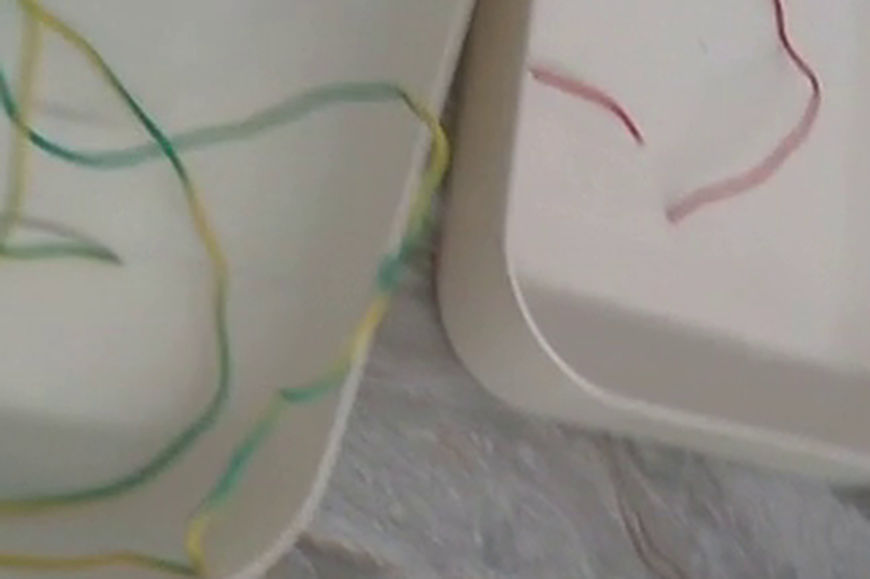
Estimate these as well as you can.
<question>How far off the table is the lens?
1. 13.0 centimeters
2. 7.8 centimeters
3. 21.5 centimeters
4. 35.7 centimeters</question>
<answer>4</answer>
